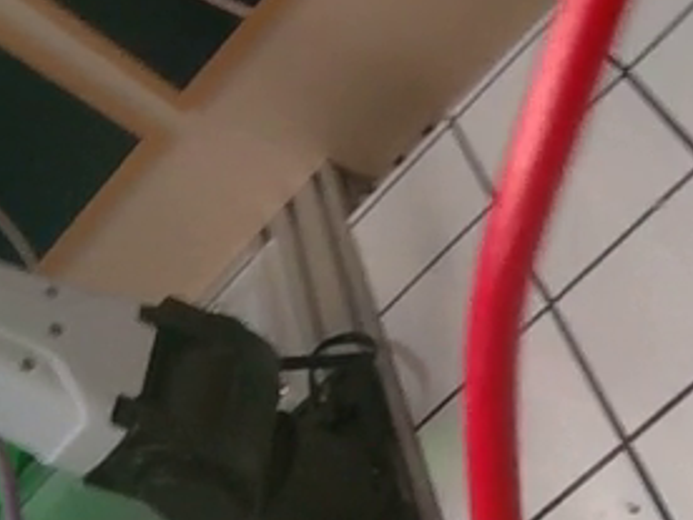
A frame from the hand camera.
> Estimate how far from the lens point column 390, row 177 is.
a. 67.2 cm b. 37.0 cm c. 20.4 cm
a. 67.2 cm
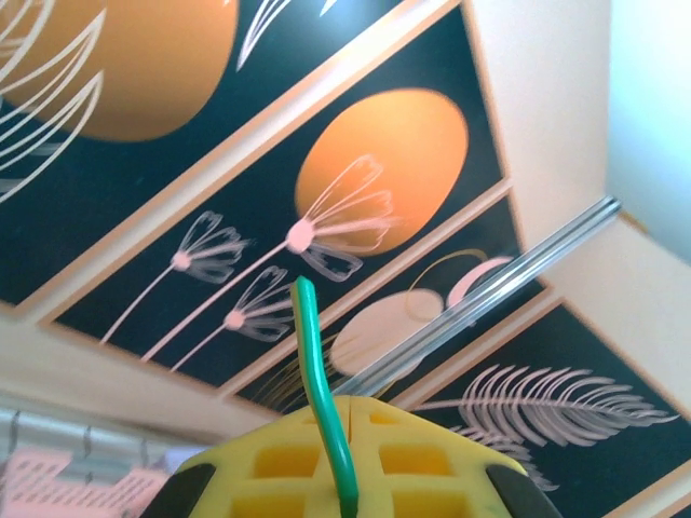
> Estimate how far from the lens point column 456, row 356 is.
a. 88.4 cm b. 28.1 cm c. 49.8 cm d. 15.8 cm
a. 88.4 cm
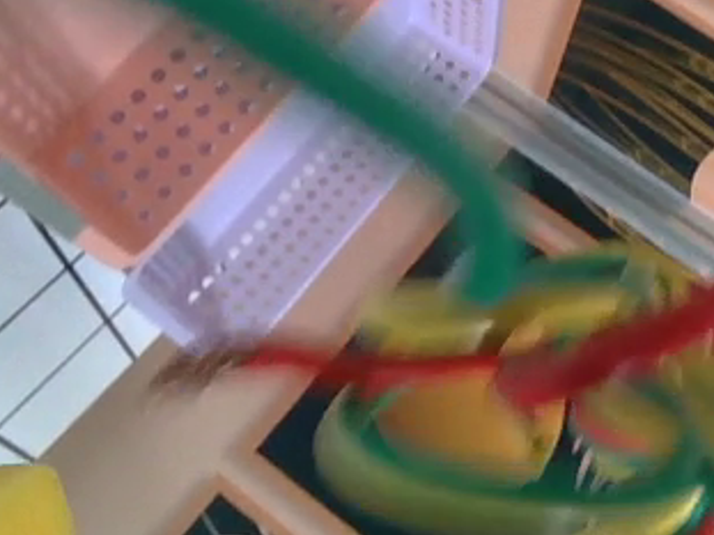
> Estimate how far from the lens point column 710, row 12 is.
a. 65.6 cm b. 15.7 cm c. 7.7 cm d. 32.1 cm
a. 65.6 cm
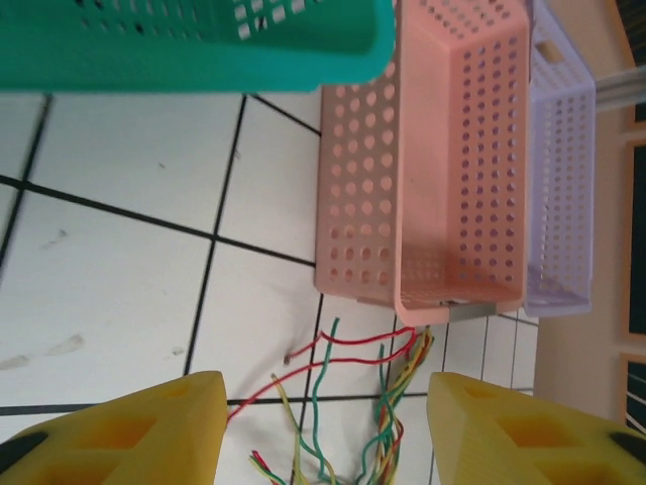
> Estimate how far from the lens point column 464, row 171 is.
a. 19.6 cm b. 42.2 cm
b. 42.2 cm
